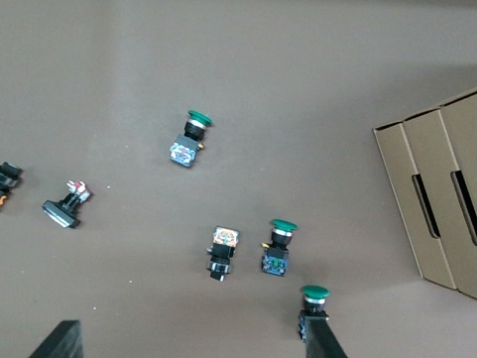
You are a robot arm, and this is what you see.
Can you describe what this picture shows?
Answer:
Several small push-button-like components, some with green caps, lie scattered on a plain grey surface beside some tan cardboard-like boxes, with dark gripper fingertips at the bottom edge.
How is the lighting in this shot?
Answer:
Soft and fairly even
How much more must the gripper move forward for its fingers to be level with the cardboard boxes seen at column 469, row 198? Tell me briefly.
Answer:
25.8 cm ahead.
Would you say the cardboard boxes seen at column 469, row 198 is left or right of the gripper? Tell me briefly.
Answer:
Right, as far as I can tell.
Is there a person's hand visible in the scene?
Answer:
No, none is visible.
